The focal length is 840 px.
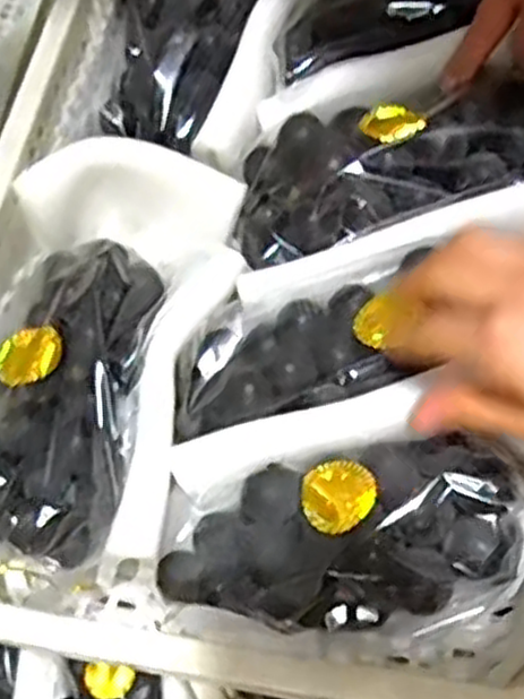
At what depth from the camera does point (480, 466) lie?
391 mm

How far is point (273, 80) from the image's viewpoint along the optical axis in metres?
0.529

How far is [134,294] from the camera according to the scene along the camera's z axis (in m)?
0.489

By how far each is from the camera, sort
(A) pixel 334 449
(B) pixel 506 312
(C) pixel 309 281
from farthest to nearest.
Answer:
(C) pixel 309 281, (A) pixel 334 449, (B) pixel 506 312

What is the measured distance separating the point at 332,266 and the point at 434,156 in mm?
83

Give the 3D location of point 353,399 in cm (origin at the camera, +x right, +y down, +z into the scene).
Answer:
(4.7, 2.6, 42.5)

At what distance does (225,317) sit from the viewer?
1.560 ft

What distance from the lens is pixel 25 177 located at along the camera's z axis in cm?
48.4

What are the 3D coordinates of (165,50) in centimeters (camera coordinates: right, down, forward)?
(-5.7, -18.1, 53.4)

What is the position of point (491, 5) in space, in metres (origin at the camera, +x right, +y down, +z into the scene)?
(0.124, -0.184, 0.461)

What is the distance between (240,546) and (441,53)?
1.005 feet

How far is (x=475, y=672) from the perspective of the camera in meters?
0.421

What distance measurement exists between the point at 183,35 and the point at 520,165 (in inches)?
8.64

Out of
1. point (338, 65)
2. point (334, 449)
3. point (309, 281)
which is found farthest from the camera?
point (338, 65)

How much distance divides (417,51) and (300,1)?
0.084 metres

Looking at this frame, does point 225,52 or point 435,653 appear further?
point 225,52

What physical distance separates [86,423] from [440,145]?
0.246 m

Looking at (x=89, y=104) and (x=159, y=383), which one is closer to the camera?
(x=159, y=383)

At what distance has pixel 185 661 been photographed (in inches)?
13.98

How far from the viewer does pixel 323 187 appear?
479 millimetres

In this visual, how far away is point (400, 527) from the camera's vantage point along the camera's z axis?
0.387 metres

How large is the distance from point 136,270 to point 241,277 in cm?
6.6

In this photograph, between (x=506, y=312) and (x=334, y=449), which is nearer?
(x=506, y=312)
